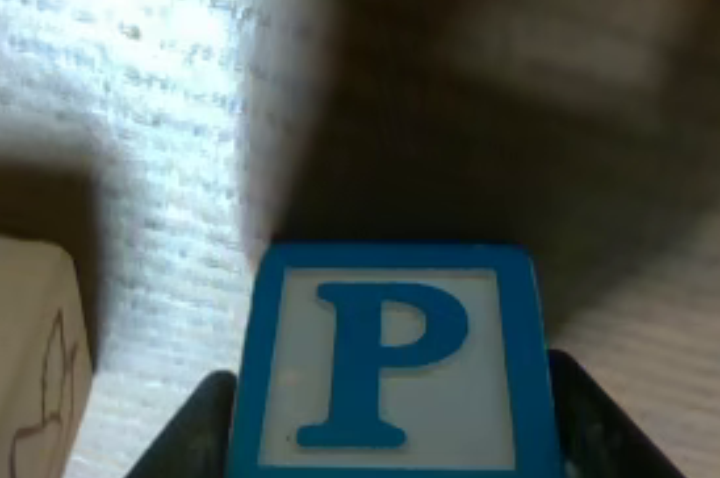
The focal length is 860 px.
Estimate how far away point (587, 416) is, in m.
0.076
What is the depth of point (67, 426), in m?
0.104
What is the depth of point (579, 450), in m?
0.072
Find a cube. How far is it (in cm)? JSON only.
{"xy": [395, 460], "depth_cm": 7.5}
